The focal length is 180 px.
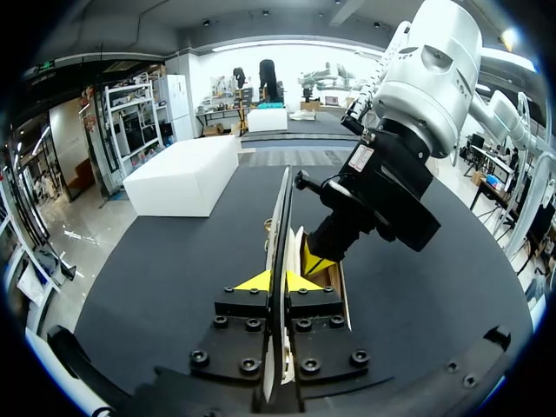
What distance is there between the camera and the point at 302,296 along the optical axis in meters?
0.08

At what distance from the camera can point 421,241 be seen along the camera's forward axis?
112 mm

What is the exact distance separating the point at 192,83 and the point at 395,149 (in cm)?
610.2

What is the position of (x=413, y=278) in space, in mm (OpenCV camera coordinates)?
(299, 156, 300)

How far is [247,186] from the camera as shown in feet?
2.17

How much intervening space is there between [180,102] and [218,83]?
4.454 feet

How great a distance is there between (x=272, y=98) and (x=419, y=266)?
5.10 meters

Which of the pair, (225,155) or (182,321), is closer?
(182,321)

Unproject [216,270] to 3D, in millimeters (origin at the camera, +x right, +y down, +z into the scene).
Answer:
(-130, 135, 362)

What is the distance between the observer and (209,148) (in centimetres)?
60.1

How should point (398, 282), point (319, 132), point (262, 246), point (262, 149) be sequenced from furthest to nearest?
point (319, 132) > point (262, 149) > point (262, 246) > point (398, 282)

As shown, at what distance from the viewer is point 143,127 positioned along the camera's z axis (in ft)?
10.13

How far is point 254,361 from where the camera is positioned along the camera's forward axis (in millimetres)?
48

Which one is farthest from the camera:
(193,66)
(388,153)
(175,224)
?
(193,66)

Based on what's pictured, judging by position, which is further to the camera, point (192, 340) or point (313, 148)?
point (313, 148)

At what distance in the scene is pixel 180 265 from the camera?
36.9 centimetres

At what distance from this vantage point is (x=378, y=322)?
24.1 centimetres

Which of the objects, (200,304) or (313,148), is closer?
(200,304)

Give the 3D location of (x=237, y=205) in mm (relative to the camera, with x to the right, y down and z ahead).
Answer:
(-124, -6, 561)

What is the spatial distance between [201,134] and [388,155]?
594.8 cm

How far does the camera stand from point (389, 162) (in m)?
0.13

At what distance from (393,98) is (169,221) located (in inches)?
23.61

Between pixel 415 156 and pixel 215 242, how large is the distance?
43.3 centimetres
